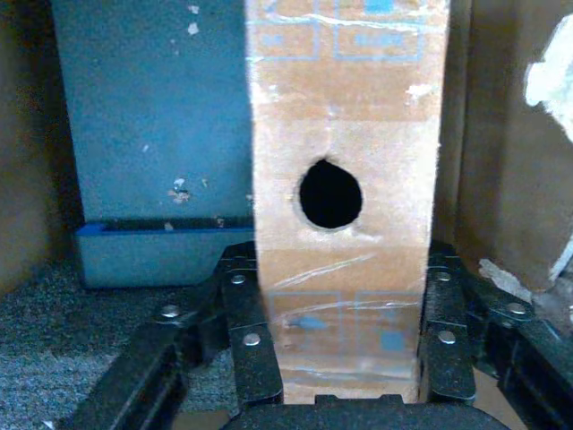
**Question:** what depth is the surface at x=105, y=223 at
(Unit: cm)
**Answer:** about 26.4cm

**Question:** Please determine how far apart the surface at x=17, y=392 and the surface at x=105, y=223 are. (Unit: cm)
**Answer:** about 10.5cm

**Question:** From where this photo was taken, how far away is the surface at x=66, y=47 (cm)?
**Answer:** about 23.7cm

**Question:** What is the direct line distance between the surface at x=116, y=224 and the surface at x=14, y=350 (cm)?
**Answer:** about 8.8cm

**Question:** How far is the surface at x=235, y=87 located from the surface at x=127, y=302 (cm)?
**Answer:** about 14.9cm

